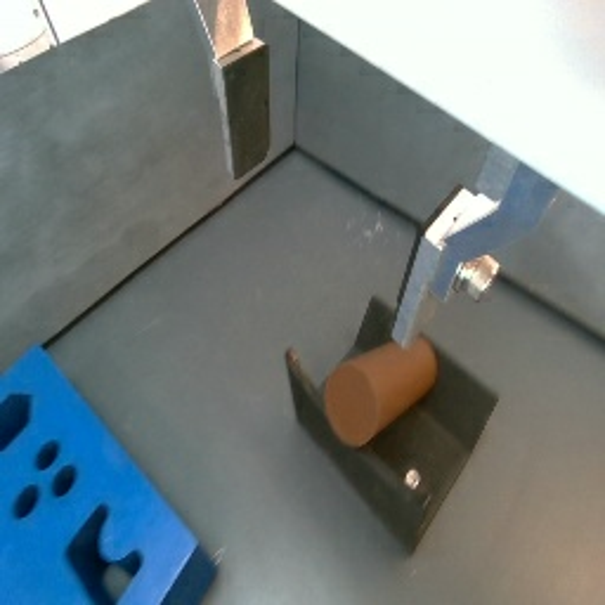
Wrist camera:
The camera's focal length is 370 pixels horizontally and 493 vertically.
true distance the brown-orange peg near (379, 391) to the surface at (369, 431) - 2.0 centimetres.
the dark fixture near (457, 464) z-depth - 28.3 centimetres.
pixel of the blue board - (72, 509)
